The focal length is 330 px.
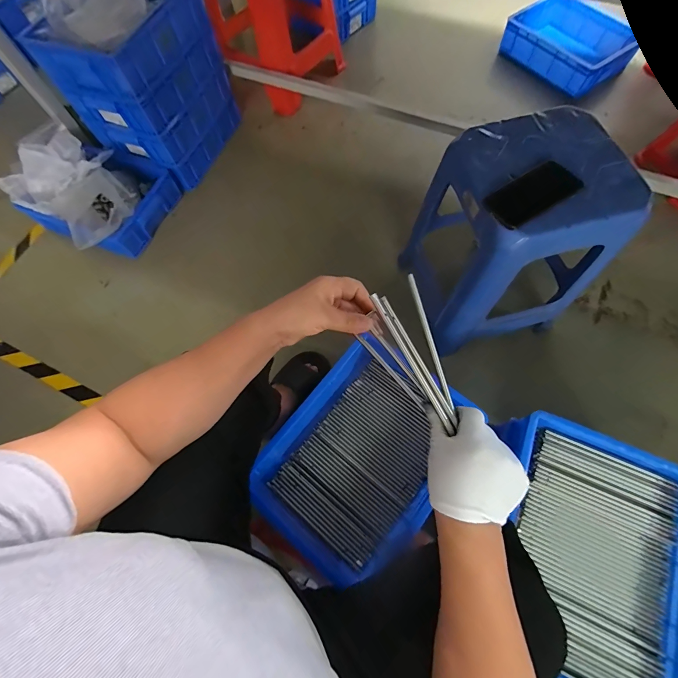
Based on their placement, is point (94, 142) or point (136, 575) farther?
point (94, 142)

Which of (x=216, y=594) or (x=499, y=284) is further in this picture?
(x=499, y=284)

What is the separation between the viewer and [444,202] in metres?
0.878

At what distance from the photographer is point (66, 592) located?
7.26 inches

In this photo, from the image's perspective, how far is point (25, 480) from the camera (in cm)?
22.3

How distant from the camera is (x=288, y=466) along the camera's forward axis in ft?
2.339

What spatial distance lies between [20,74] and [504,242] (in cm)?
159.9

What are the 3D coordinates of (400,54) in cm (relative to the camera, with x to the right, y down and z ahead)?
(26.8, -124.3, 144.2)

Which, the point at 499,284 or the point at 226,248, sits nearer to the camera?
the point at 499,284

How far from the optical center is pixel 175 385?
0.348 meters

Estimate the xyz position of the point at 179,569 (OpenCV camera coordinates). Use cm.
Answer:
(-11.9, 17.3, 24.7)

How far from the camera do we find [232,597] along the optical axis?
0.260m

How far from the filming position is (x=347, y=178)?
142.0 centimetres

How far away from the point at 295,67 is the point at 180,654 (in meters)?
1.574

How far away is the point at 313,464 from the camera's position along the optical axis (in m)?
0.719

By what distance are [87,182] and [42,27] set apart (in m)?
0.387

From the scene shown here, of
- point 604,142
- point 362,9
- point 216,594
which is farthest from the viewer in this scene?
point 362,9

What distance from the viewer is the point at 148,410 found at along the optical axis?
0.336m

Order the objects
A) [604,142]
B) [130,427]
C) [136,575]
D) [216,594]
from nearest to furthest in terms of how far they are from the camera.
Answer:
[136,575] < [216,594] < [130,427] < [604,142]

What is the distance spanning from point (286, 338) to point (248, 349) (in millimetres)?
45

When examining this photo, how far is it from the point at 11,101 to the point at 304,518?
6.880ft

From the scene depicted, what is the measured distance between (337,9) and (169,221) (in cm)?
105.2

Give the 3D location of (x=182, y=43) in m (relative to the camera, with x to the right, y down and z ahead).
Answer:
(-0.452, -0.852, 0.953)
